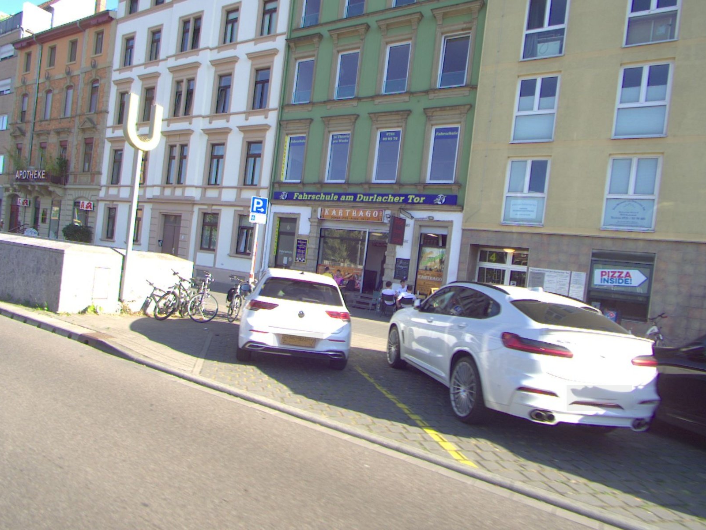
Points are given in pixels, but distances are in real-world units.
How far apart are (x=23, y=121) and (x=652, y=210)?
40978 millimetres

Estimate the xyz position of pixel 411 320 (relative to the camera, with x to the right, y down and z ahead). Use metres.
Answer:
(0.96, 0.89, 7.14)

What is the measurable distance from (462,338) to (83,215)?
102 ft

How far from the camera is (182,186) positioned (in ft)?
76.3

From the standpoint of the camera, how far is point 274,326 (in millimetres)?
6220

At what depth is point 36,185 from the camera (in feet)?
96.0

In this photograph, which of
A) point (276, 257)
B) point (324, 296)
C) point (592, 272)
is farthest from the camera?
point (276, 257)

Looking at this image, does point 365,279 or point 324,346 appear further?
point 365,279

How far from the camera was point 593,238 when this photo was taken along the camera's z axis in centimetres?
1376

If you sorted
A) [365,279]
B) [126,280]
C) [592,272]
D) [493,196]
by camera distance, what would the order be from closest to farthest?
1. [126,280]
2. [592,272]
3. [493,196]
4. [365,279]

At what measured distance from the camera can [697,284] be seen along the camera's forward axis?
40.7 feet

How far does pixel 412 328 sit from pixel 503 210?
379 inches

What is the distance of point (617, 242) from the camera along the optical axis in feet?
44.1

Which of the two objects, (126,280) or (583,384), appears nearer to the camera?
(583,384)

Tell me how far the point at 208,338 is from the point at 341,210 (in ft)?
35.6

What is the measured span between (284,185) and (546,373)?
674 inches

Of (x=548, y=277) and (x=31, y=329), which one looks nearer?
(x=31, y=329)

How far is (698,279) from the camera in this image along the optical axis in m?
12.4

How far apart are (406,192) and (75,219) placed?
77.8ft

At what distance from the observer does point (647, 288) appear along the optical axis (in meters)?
13.1

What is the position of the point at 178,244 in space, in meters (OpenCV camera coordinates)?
(-9.60, -1.07, 23.78)

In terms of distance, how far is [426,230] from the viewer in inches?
661

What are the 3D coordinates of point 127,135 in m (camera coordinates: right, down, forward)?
(-4.65, -2.56, 8.96)
